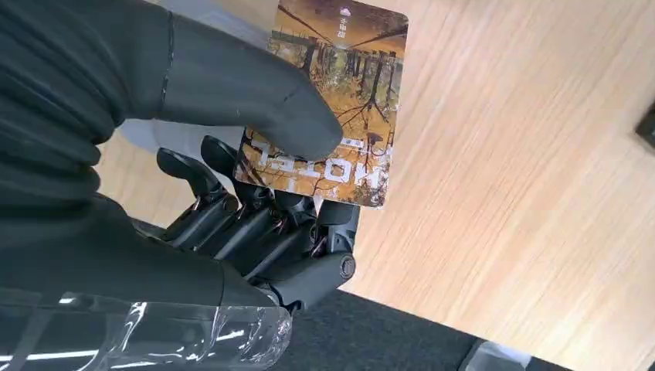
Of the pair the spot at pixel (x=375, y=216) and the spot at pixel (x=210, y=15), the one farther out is the spot at pixel (x=375, y=216).
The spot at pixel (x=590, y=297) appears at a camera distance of 11.8 inches.
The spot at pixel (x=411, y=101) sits 8.7 inches from the camera.
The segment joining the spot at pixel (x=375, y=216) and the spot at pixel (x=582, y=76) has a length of 6.9 inches.
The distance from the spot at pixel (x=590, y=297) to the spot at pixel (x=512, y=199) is 5.5 inches.
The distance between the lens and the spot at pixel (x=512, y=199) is 10.1 inches.
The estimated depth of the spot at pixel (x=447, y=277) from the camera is 10.5 inches.
